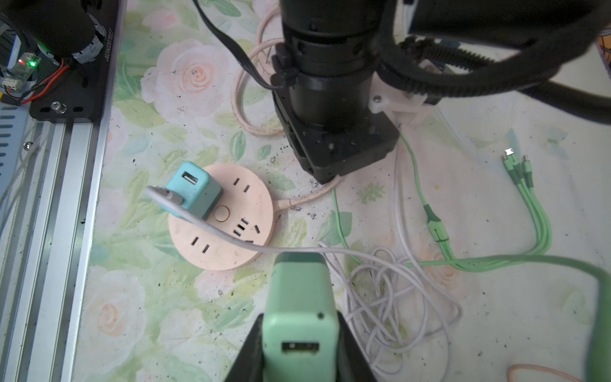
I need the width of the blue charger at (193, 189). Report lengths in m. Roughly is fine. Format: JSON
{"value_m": 0.04}
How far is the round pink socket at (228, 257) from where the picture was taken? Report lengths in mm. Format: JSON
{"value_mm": 205}
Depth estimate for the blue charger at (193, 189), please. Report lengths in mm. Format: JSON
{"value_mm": 178}
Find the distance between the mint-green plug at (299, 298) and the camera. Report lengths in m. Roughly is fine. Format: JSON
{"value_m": 0.08}
